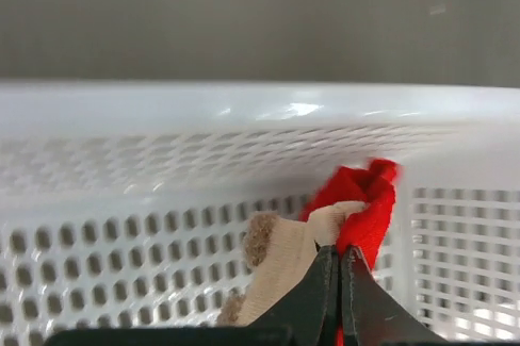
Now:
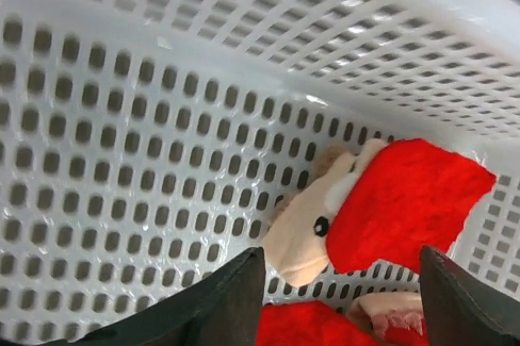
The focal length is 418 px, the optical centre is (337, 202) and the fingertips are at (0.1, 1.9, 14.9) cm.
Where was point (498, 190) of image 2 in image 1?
[417, 203]
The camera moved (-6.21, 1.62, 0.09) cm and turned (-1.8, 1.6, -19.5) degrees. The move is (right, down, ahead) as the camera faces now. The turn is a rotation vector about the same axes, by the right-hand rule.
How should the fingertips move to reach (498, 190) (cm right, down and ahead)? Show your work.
Match in image 1: (417, 203)
Lens distortion: small
Without the rotation = (417, 203) rotated by (1.8, -1.6, 19.5) degrees = (402, 215)
Parallax in x = 402 - 498 = -96 px
Pixels from centre = 402 - 337 = 65 px
Depth = (focal length · move right - pixels from centre · move ahead) / parallax = (418 · (-6.21) - 65 · 0.09) / (-96) = (-2595.78 - 5.85) / (-96) = -2601.63 / (-96) = 27.1 cm
Right of the camera = (x - centre x) · depth / focal length = (498 - 337) · 27.1 / 418 = 10.4 cm
Down from the camera = (y - centre y) · depth / focal length = (190 - 202) · 27.1 / 418 = -0.8 cm
From the fingertips = (right, down, depth) - fingertips = (10.4, -0.8, 27.1) - (0.1, 1.9, 14.9) = (10.3, -2.7, 12.2) cm
Between the fingers? no
